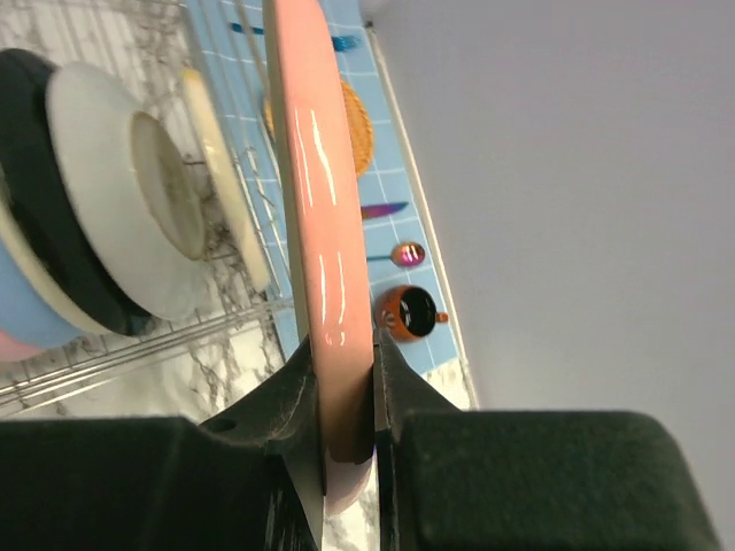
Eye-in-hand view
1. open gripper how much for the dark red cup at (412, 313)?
Probably around 8.7 cm.
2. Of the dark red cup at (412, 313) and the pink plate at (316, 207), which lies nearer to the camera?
The pink plate is the nearer one.
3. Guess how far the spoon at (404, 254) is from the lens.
The camera is 68.5 cm from the spoon at (404, 254).
